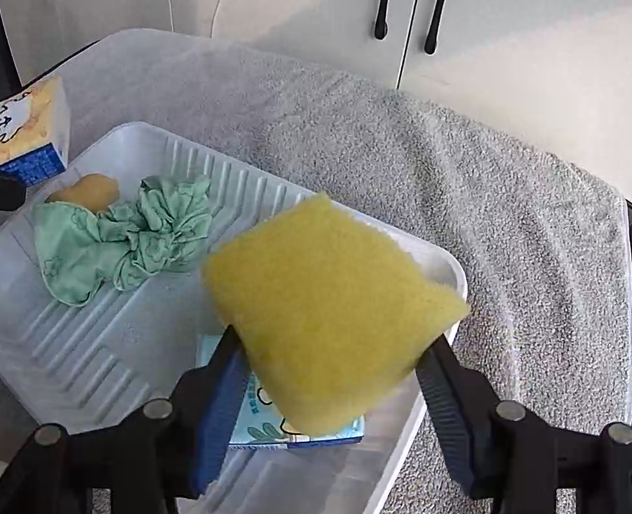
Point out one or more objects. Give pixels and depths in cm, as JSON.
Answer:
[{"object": "yellow sponge", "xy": [331, 310], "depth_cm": 10.4}, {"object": "green cloth", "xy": [125, 239], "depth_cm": 20.5}]

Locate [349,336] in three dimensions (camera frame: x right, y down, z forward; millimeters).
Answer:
(9, 20, 99)

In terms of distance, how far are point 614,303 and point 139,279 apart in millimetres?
330

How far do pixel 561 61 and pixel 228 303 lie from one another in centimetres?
42.8

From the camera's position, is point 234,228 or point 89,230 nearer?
point 89,230

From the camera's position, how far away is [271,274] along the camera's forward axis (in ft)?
0.38

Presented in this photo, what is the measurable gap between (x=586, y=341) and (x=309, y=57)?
1.509ft

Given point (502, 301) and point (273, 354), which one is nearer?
point (273, 354)

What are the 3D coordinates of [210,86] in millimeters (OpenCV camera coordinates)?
(-108, -170, 361)

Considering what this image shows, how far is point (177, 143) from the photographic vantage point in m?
0.26

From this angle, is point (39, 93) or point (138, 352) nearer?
point (39, 93)

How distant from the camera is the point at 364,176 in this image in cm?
29.4

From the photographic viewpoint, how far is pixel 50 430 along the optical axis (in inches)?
2.65

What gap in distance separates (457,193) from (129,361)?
252mm

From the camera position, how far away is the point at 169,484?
6.5 cm

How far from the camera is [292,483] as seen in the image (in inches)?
6.52

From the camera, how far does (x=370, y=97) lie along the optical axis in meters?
0.36

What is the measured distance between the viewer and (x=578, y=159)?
0.40 m
